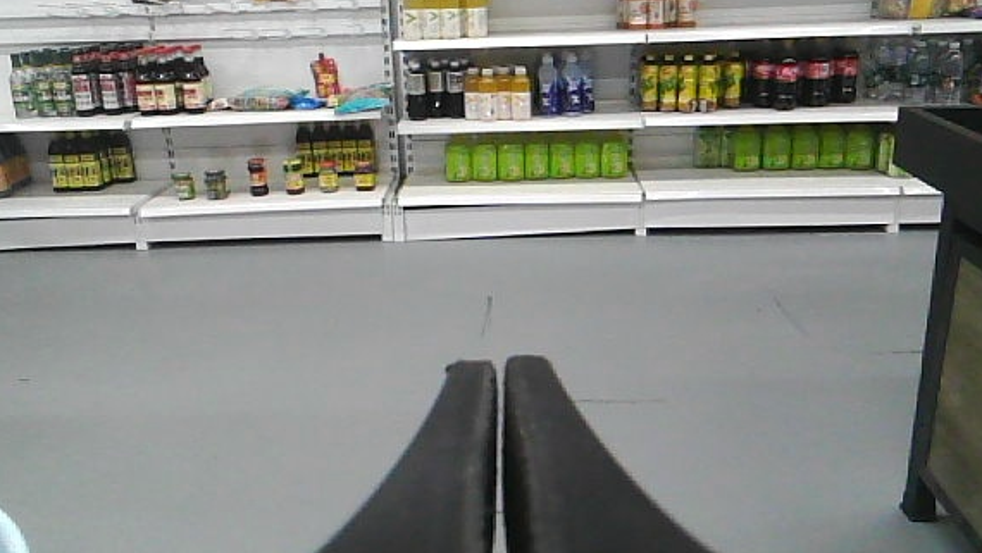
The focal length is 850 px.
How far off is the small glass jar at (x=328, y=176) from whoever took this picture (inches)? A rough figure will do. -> 127
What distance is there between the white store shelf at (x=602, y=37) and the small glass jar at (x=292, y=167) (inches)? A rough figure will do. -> 49
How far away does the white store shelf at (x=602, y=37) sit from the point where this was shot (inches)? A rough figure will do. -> 119
